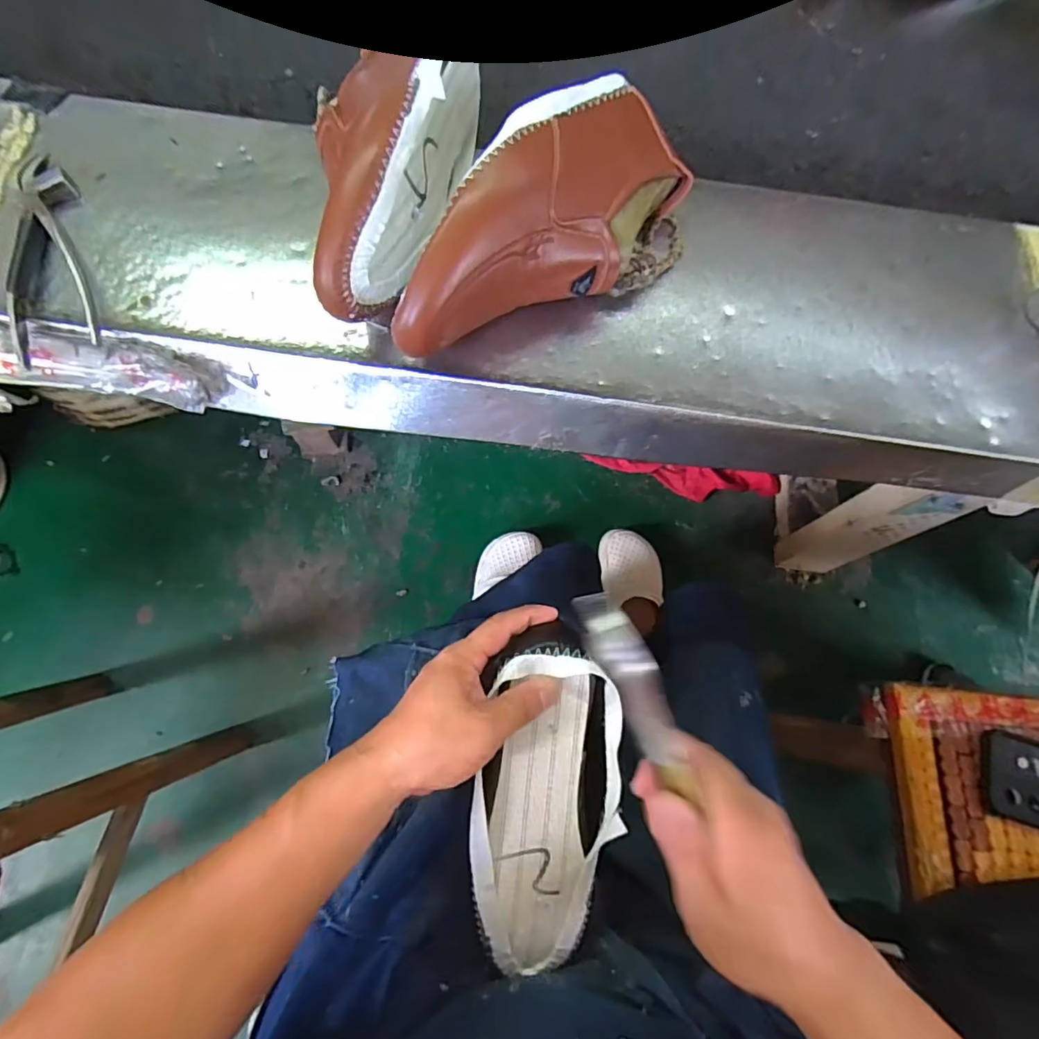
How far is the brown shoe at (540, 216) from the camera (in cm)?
36.8
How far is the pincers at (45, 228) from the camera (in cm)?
40.7
